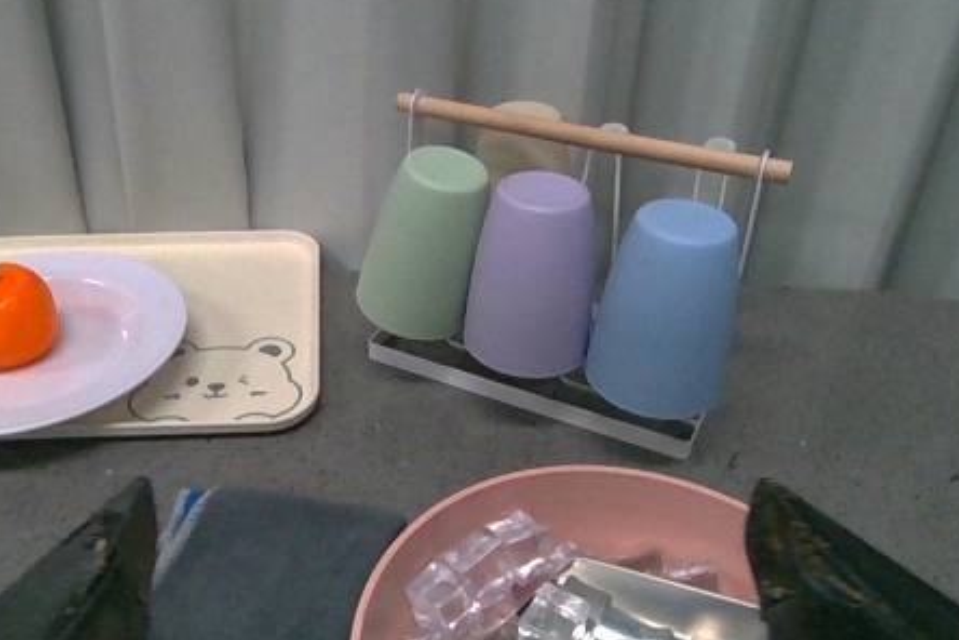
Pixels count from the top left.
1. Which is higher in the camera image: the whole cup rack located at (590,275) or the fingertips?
the whole cup rack located at (590,275)
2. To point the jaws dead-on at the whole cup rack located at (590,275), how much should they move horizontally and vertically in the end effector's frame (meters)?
0.123 right and 0.166 down
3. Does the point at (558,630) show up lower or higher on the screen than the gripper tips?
lower
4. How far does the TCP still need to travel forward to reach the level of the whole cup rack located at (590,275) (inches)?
14.5
